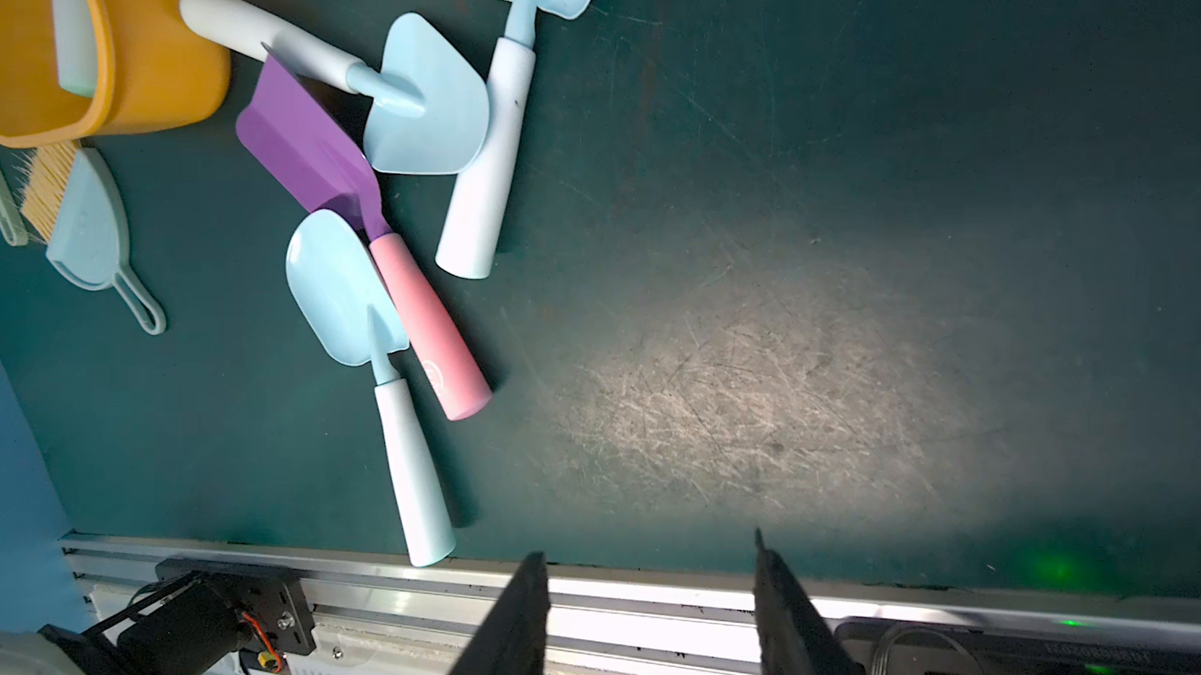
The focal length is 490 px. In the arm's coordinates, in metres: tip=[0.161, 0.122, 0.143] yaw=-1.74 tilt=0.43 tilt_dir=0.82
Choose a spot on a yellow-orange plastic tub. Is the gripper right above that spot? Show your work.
Yellow-orange plastic tub: pixel (165, 73)
Spot straight below the gripper: (751, 367)
Offset right in the image ≈ -0.310 m
Offset up in the image ≈ 0.129 m
Image right, in the arm's axes = (cos(yaw), sin(yaw)) = (cos(-1.74), sin(-1.74)) = (-0.168, -0.986)
Image up, in the arm's axes = (-sin(yaw), cos(yaw)) = (0.986, -0.168)
Move = offset right * image right + offset up * image up = -0.310 * (-0.168, -0.986) + 0.129 * (0.986, -0.168) = (0.179, 0.284) m
Goal = tip + move = (0.161, 0.122) + (0.179, 0.284) = (0.340, 0.406) m
Distance to move = sqrt(0.179^2 + 0.284^2) = 0.336 m
Lined up (within 0.02 m)? 0.336 >= 0.02, so no
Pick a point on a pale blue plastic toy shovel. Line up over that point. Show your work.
Pale blue plastic toy shovel: pixel (330, 269)
Spot straight below the gripper: (751, 367)
Offset right in the image ≈ -0.246 m
Offset up in the image ≈ 0.030 m
Image right, in the arm's axes = (cos(yaw), sin(yaw)) = (cos(-1.74), sin(-1.74)) = (-0.168, -0.986)
Image up, in the arm's axes = (-sin(yaw), cos(yaw)) = (0.986, -0.168)
Move = offset right * image right + offset up * image up = -0.246 * (-0.168, -0.986) + 0.030 * (0.986, -0.168) = (0.071, 0.238) m
Goal = tip + move = (0.161, 0.122) + (0.071, 0.238) = (0.232, 0.360) m
Distance to move = sqrt(0.071^2 + 0.238^2) = 0.248 m
Lined up to begin with (within 0.02 m)? 0.248 >= 0.02, so no
